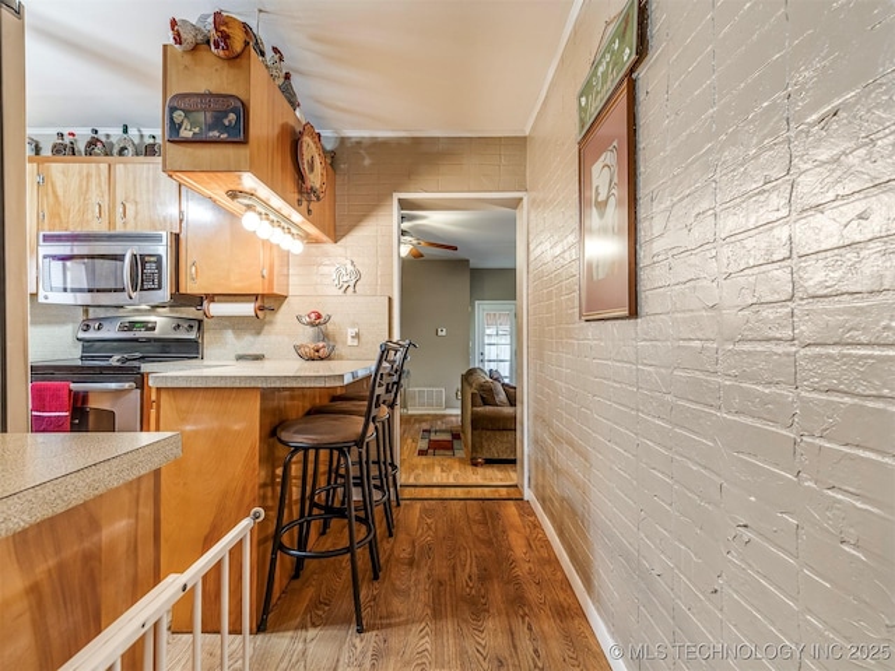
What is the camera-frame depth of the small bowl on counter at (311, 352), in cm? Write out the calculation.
Edges: (294, 351), (334, 347)
Physical span across the line of sight ≈ 27.9 cm
Apparent span = √((334 - 294)² + (351 - 347)²) = 40 px
Focal length ≈ 460 px
Distance = focal length × physical span / apparent span = 460 × 27.9 / 40 = 320.9 cm
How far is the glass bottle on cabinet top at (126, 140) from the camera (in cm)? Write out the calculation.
Edges: (125, 124), (125, 156)
Physical span across the line of sight ≈ 22.8 cm
Apparent span = 156 - 124 = 32 px
Distance = focal length × physical span / apparent span = 460 × 22.8 / 32 = 327.8 cm
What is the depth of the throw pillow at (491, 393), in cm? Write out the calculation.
Edges: (478, 384), (509, 405)
Physical span across the line of sight ≈ 35.5 cm
Apparent span = √((509 - 478)² + (405 - 384)²) = 37 px
Distance = focal length × physical span / apparent span = 460 × 35.5 / 37 = 441.4 cm
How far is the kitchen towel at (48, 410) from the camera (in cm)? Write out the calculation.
Edges: (51, 381), (51, 432)
Physical span across the line of sight ≈ 27.6 cm
Apparent span = 432 - 381 = 51 px
Distance = focal length × physical span / apparent span = 460 × 27.6 / 51 = 248.9 cm
